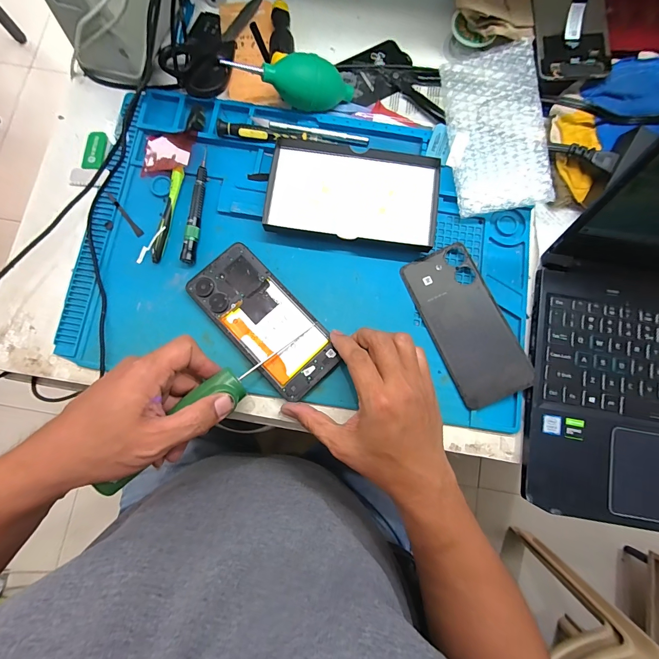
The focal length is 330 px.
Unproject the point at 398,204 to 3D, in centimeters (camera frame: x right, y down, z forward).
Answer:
(7.5, -13.6, 35.7)

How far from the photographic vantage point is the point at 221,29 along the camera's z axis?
1.296 ft

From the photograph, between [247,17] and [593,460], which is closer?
[593,460]

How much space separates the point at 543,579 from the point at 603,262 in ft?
3.457

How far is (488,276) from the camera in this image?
0.355 meters

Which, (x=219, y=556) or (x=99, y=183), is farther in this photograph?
(x=99, y=183)

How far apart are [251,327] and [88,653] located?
9.45 inches

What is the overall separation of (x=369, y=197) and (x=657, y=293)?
0.328m

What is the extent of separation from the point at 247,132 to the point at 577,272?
0.378 metres

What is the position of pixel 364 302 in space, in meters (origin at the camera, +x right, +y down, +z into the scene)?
(0.038, -0.029, 0.352)

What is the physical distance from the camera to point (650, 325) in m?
0.335

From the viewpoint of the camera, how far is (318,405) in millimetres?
332

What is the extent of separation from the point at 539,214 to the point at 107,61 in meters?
0.515

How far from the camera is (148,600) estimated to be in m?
0.206

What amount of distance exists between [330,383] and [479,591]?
223mm

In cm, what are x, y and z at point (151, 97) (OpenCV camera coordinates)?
(-20.4, -26.7, 37.8)

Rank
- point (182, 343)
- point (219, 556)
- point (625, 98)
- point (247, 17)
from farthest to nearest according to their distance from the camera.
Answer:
1. point (247, 17)
2. point (625, 98)
3. point (182, 343)
4. point (219, 556)

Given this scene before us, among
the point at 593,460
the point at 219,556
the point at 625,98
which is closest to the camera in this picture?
the point at 219,556

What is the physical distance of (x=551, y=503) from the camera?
30.8cm

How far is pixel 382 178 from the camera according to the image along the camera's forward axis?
361 millimetres

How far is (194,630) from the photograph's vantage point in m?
0.189

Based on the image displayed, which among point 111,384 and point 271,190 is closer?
point 111,384

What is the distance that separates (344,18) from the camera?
413 millimetres
